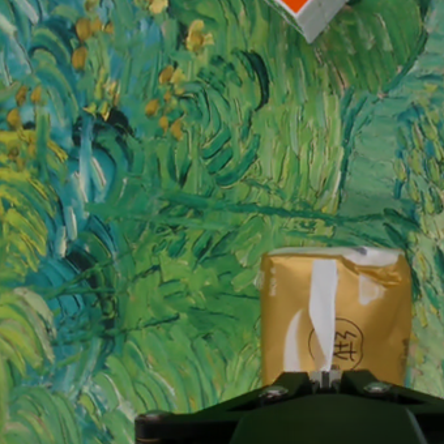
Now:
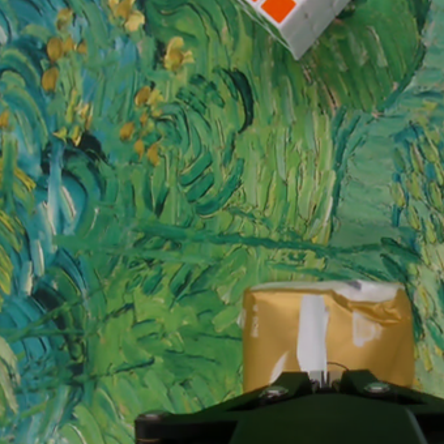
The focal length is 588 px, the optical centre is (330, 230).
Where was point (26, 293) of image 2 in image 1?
[61, 255]
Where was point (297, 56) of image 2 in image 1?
[309, 40]
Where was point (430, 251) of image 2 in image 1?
[428, 221]
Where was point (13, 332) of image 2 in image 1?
[49, 290]
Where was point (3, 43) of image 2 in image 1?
[34, 23]
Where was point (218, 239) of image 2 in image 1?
[237, 208]
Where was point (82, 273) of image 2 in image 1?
[113, 237]
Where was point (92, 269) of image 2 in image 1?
[121, 234]
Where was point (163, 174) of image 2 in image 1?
[186, 148]
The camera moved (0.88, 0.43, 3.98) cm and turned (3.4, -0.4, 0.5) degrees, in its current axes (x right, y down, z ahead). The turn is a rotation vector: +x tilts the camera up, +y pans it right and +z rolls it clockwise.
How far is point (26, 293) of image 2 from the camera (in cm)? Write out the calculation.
Same point in image 1: (61, 255)
Lens distortion: small
Corrected for the turn = (61, 255) rotated by (-3.4, 0.4, -0.5) degrees = (65, 292)
Shift in x = 65 − 26 = 39 px
Pixels from centre = 65 − 330 = -265 px
Depth = (focal length × move right − pixels from centre × move ahead) ÷ shift = (588 × 0.88 − (-265) × 3.98) ÷ 39 = (517.44 − (-1054.7)) ÷ 39 = 1572.14 ÷ 39 = 40.3 cm
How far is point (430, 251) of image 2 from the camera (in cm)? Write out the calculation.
Same point in image 1: (428, 221)
Lens distortion: small
Corrected for the turn = (428, 221) rotated by (-3.4, 0.4, -0.5) degrees = (432, 255)
Shift in y = 255 − 251 = 4 px, too small to triangulate
Depth ≈ 36.4 cm
